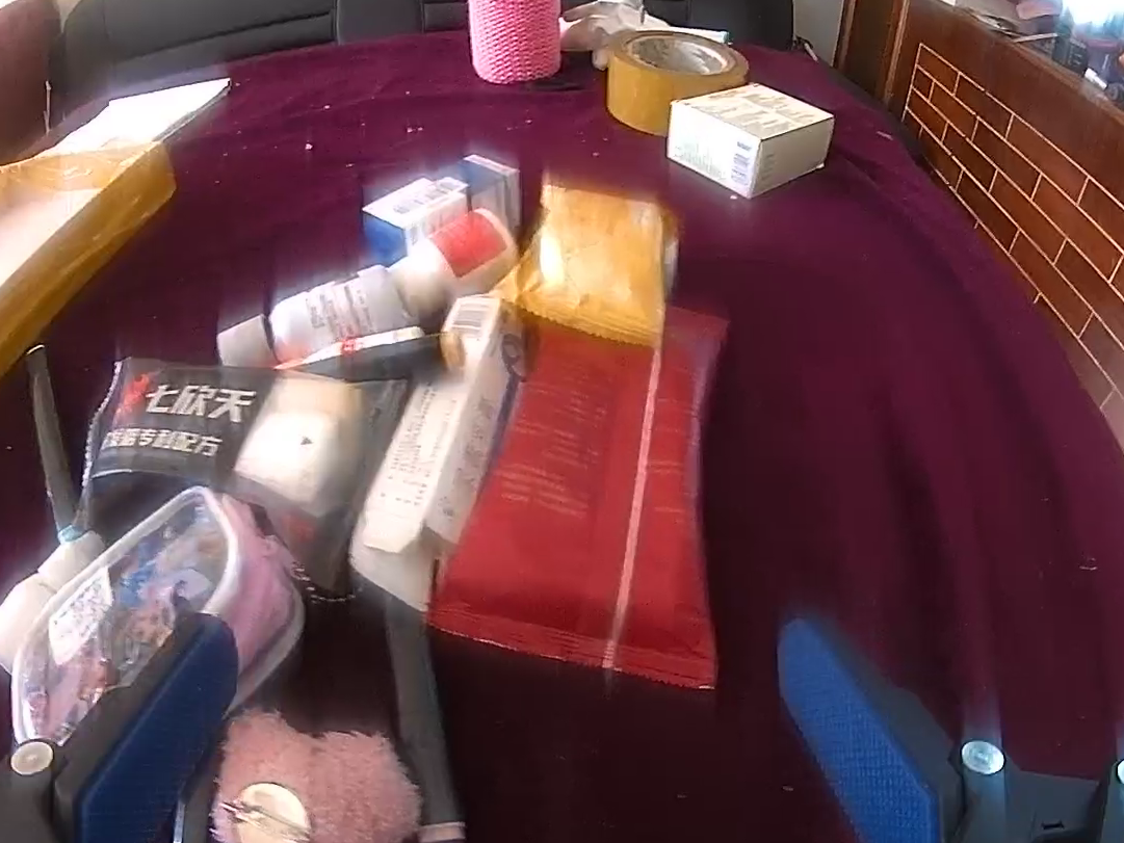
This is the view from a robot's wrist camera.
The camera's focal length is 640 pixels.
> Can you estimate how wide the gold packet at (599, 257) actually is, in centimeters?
roughly 5.5 cm
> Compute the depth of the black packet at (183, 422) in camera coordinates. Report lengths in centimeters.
roughly 18.9 cm
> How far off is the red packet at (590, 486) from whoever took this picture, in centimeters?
roughly 19.4 cm
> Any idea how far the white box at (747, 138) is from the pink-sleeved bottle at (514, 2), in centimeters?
roughly 23.6 cm
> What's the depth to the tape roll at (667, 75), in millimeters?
roughly 374 mm
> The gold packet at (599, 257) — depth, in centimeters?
roughly 23.0 cm
